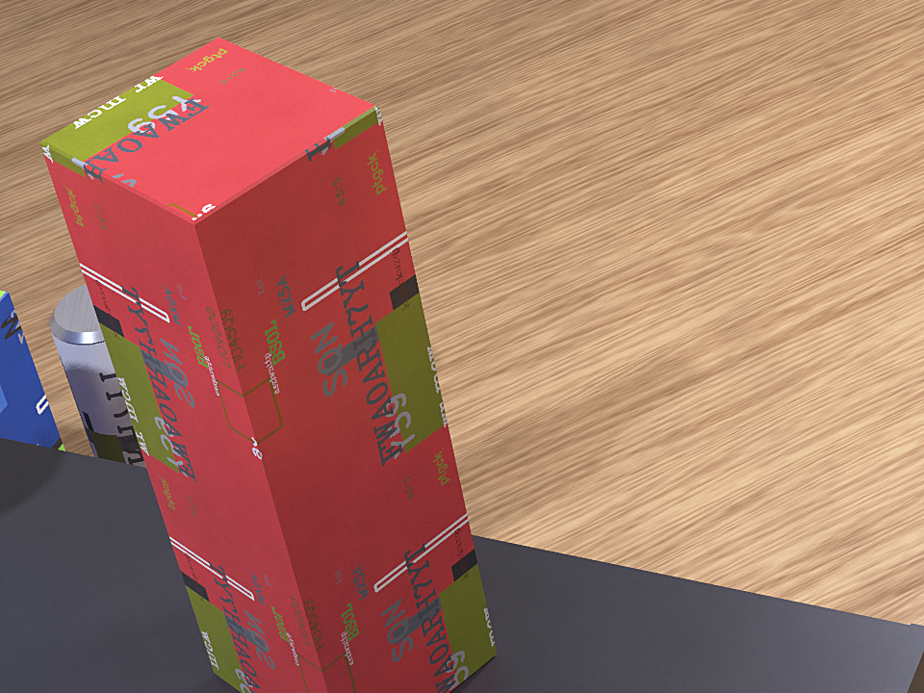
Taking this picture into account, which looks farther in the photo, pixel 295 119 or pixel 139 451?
pixel 139 451

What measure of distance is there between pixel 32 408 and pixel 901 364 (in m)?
0.470

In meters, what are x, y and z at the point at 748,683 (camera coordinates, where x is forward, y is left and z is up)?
(0.726, -0.094, -0.111)

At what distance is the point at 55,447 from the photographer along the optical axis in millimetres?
1078

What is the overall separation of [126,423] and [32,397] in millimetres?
100

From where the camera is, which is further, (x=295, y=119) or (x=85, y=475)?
(x=85, y=475)

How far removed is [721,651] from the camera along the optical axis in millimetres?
740

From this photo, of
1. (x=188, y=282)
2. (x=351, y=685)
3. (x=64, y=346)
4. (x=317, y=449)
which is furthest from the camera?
(x=64, y=346)

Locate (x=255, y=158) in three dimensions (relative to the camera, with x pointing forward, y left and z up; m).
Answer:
(0.608, 0.057, 0.052)

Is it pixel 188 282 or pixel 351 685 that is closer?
pixel 188 282

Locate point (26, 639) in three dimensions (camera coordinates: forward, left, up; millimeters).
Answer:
(799, 158, -106)

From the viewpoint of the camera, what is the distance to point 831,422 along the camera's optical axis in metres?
1.176

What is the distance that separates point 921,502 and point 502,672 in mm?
429

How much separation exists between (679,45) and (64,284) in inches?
17.57

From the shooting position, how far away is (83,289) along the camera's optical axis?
114.8cm

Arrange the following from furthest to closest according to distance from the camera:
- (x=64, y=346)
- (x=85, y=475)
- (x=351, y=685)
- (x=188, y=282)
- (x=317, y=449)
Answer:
(x=64, y=346)
(x=85, y=475)
(x=351, y=685)
(x=317, y=449)
(x=188, y=282)

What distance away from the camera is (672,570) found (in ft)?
3.631

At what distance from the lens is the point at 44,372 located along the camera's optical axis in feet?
4.345

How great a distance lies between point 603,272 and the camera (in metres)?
1.314

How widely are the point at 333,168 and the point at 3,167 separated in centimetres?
95.0

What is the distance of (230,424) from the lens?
2.106 ft

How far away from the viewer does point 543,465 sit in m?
1.185

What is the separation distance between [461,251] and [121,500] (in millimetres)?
532
